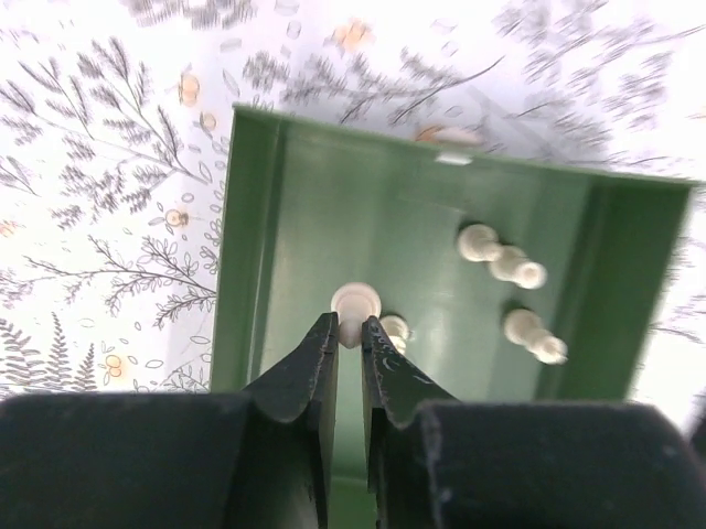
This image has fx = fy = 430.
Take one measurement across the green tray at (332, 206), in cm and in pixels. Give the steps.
Physical size: about 18.3 cm
Edge pixels: (222, 247), (649, 320)
Size in pixels = sqrt((649 - 222)^2 + (320 - 247)^2) = 433 px
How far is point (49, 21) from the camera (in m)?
0.219
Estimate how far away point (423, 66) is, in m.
0.217
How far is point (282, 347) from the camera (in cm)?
24.5
